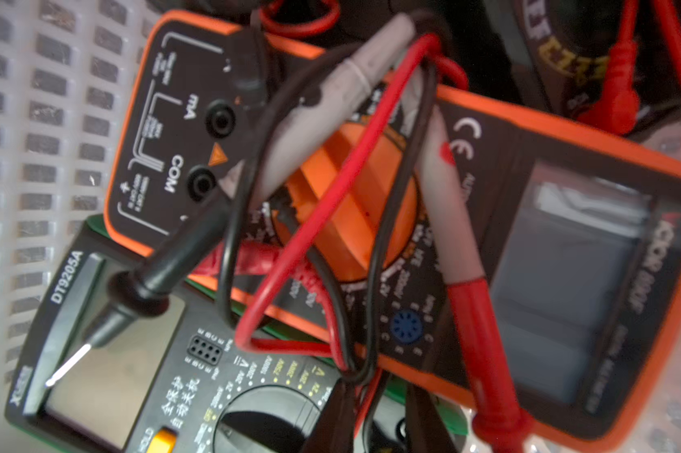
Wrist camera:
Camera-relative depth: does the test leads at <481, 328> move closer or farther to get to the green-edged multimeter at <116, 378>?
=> Farther.
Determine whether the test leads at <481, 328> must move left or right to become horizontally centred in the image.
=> Left.
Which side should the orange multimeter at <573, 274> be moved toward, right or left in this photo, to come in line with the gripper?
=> Left.
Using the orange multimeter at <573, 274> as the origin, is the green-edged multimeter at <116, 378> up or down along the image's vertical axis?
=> Down.
